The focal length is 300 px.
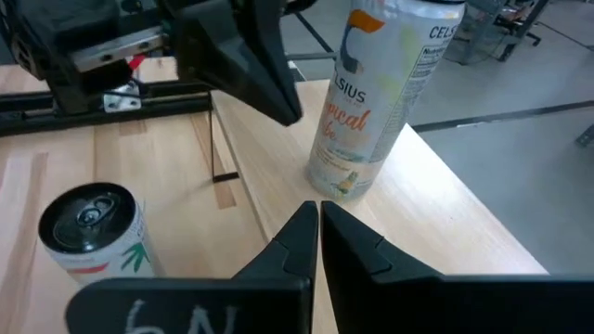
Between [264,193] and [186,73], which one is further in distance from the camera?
[264,193]

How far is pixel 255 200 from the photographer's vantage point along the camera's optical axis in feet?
0.771

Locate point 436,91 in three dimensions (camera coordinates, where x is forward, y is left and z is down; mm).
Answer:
(2410, -1133, -590)

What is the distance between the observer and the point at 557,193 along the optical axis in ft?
5.870

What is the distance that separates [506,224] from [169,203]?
5.734 ft

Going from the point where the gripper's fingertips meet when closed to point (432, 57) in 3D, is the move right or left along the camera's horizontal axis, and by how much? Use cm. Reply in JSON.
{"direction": "right", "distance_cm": 6.4}

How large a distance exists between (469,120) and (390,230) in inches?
91.82

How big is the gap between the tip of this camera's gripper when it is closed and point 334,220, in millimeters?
22

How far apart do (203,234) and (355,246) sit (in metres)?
0.327

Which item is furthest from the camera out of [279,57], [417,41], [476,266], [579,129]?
[579,129]

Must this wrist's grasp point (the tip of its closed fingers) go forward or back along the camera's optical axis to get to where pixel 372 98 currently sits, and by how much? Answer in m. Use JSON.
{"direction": "forward", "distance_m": 0.071}

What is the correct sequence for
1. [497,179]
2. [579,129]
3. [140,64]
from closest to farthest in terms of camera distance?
1. [140,64]
2. [497,179]
3. [579,129]

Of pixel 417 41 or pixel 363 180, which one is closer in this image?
pixel 417 41

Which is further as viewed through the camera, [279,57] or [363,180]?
[363,180]

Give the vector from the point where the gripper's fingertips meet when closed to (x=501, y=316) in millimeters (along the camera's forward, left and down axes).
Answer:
(-73, -14, 0)

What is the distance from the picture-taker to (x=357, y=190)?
0.786ft

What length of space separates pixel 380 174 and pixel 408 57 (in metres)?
0.133

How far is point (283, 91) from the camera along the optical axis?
0.176m

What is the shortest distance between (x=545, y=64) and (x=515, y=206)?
2383 millimetres

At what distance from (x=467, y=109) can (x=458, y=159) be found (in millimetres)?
634

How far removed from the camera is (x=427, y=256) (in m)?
0.224

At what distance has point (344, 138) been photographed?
0.674ft

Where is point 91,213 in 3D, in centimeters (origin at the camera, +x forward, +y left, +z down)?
(19.6, 13.4, 3.2)

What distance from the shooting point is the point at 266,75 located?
17.2cm

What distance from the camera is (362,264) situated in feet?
0.208

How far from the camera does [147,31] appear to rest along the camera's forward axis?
0.161 meters

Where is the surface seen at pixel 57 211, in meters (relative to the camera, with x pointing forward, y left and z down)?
(0.192, 0.153, 0.030)
